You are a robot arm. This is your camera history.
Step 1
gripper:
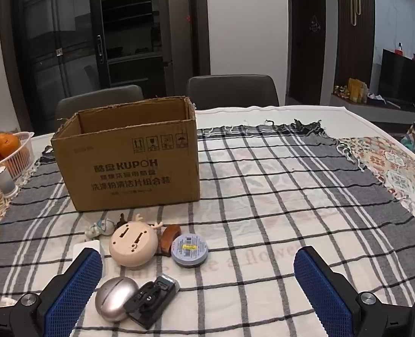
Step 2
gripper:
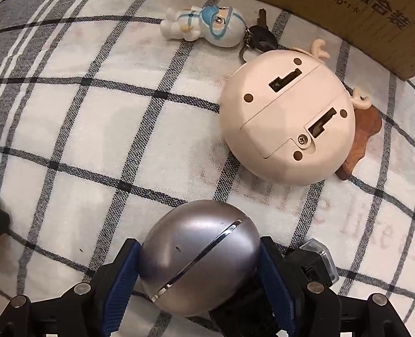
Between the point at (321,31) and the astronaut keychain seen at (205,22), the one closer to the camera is the astronaut keychain seen at (205,22).
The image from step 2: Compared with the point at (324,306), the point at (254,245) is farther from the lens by 0.04 meters.
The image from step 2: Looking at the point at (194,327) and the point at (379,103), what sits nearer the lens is the point at (194,327).
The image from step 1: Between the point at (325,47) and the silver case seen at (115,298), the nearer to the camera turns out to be the silver case seen at (115,298).
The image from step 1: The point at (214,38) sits 1.40 meters from the camera.
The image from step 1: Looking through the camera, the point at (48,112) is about 1.55 meters away.
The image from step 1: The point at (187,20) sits 1.49 meters from the camera.
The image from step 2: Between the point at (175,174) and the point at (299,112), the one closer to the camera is the point at (299,112).
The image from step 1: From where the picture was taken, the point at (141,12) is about 2.88 meters away.
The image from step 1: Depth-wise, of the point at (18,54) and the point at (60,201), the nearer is the point at (60,201).
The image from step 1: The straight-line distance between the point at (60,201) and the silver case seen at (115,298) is 0.28 meters.
